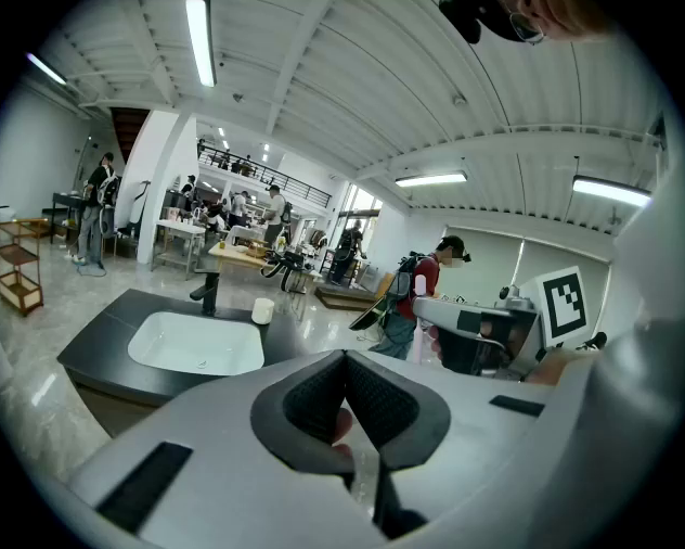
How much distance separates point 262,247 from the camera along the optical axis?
6.914 ft

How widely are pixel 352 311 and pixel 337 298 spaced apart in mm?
444

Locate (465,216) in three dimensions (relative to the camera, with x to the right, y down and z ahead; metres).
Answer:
(2.787, -1.311, 3.093)

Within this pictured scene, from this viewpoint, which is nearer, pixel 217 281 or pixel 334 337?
pixel 217 281

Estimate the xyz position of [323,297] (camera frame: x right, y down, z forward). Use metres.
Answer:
(-0.404, 0.497, 3.454)

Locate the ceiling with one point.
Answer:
[353,93]

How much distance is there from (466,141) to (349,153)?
6.665 feet

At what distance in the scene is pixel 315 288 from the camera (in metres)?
3.700

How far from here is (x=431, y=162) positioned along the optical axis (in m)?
2.053

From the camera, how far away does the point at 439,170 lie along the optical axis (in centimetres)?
220.0

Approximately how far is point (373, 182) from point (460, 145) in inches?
87.60

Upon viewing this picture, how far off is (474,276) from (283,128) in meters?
4.802

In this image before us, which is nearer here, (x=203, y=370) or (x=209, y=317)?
(x=203, y=370)

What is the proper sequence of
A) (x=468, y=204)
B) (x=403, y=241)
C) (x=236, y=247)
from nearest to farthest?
(x=236, y=247) → (x=468, y=204) → (x=403, y=241)

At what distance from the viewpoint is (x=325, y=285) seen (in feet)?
12.639

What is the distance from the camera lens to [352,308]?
140.06 inches

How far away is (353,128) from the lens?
1935 millimetres

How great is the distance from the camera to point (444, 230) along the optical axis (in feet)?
11.761
